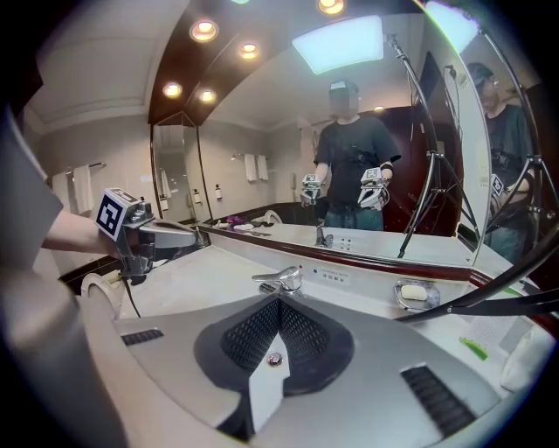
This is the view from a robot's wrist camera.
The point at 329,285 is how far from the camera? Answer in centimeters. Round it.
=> 37 cm
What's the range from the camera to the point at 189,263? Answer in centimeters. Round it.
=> 64 cm
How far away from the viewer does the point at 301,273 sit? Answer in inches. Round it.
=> 17 in
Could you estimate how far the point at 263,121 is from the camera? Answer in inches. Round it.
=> 66 in
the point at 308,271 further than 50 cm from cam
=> No
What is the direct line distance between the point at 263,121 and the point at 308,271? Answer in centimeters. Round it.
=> 219 cm
